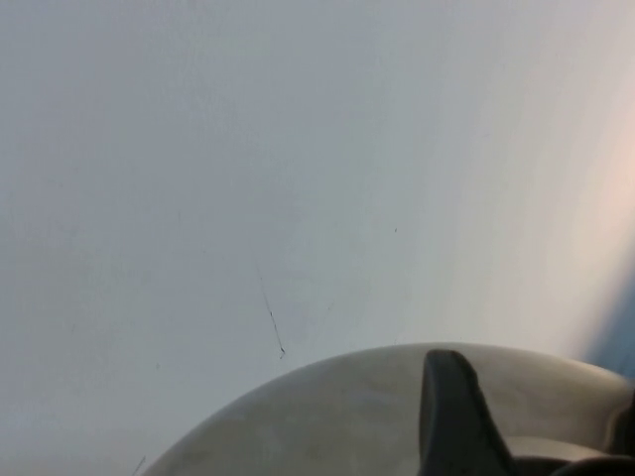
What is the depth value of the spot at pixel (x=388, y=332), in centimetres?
approximately 65.5 centimetres
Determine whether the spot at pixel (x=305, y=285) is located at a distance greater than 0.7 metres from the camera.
no
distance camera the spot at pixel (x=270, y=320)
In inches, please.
approximately 19.7 inches
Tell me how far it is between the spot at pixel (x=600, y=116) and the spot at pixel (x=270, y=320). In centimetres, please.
approximately 55.4 centimetres
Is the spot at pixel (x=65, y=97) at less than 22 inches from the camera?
yes
